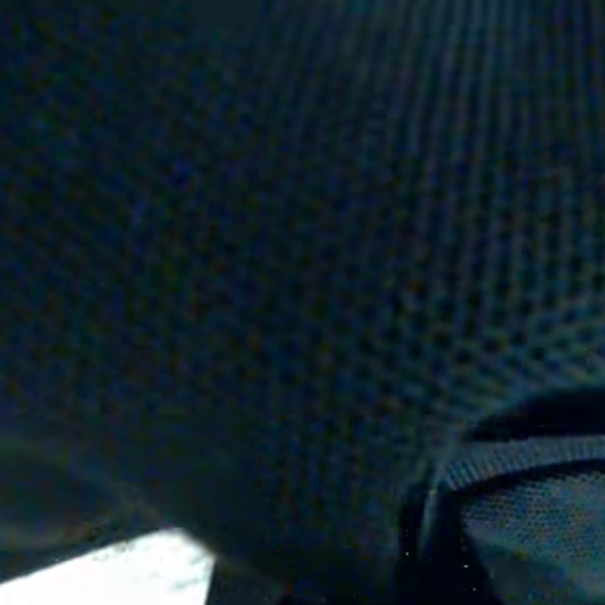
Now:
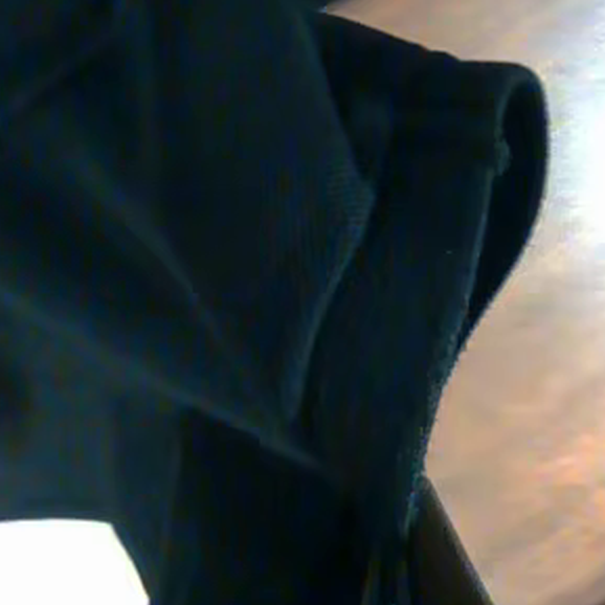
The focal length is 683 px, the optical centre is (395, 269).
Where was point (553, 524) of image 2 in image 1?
out of view
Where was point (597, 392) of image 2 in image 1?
out of view
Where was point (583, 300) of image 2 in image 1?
out of view
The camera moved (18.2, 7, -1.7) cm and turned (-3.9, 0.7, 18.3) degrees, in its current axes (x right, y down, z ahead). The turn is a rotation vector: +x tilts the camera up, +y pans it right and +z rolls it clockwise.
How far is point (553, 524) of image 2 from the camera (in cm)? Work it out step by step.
Match in image 1: out of view, so can't triangulate
Depth by eye ≈ 24.7 cm
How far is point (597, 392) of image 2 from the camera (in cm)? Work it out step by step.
Match in image 1: out of view, so can't triangulate
Depth by eye ≈ 23.0 cm
